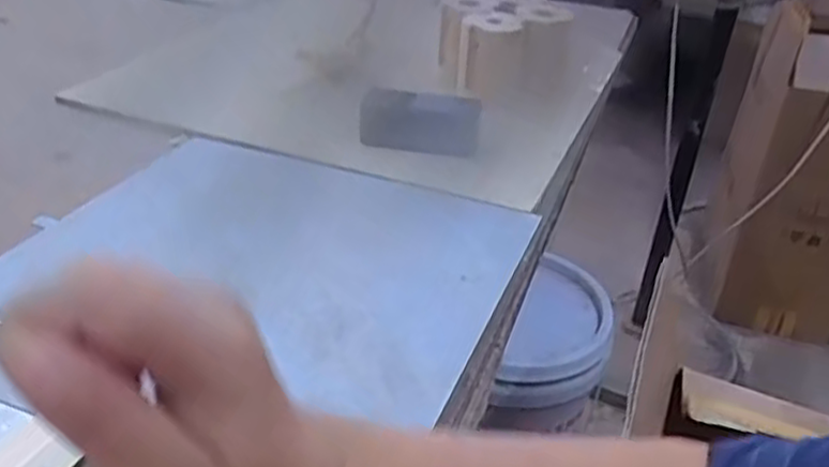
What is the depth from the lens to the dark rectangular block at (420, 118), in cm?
90.8
